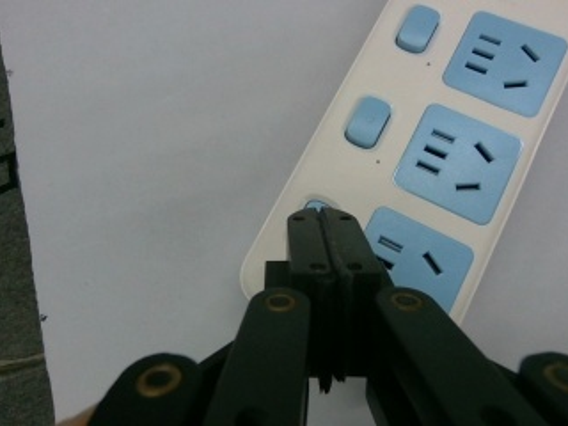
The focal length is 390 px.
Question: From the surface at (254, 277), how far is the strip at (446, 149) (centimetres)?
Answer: I get 7.8 centimetres.

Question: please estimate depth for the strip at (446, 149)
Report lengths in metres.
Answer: Close to 0.130 metres.

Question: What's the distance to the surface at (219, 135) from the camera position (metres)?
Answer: I'd estimate 0.175 metres.

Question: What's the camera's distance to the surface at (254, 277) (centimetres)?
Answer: 12.6 centimetres from the camera.

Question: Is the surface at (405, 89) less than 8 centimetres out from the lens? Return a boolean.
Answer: False

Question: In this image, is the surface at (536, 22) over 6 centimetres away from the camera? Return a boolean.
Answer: True

